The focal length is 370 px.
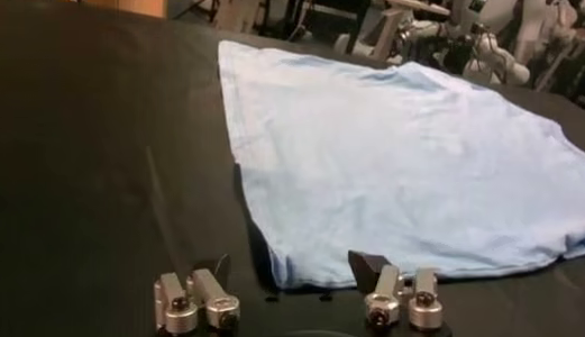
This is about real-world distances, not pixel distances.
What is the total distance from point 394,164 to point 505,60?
5.392ft

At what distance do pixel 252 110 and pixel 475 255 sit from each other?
9.99 inches

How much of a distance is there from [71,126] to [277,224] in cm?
19.6

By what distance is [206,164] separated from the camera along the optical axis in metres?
0.314

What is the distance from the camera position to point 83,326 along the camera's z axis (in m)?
0.181

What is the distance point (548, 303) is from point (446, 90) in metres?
0.399

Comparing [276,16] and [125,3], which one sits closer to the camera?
[125,3]

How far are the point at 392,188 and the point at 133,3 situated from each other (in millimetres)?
1616

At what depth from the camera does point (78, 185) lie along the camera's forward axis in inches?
10.03

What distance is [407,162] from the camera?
0.398 metres

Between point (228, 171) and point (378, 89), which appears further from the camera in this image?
point (378, 89)

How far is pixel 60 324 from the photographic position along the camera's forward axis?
0.179 m

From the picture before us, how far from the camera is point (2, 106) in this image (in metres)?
0.302

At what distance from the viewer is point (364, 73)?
0.581m

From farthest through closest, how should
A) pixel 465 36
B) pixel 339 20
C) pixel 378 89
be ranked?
pixel 339 20
pixel 465 36
pixel 378 89

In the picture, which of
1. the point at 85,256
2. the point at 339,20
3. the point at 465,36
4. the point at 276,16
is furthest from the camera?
the point at 339,20

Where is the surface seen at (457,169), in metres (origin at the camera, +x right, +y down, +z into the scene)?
(0.180, 0.001, 0.410)

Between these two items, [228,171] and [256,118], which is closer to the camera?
[228,171]

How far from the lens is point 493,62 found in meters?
1.688

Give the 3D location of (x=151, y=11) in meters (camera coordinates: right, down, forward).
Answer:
(-0.562, -0.620, 1.441)

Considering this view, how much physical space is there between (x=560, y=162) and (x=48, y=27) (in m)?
0.686

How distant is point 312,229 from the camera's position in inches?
11.03

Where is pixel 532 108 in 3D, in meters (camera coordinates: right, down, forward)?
(0.457, -0.114, 0.717)
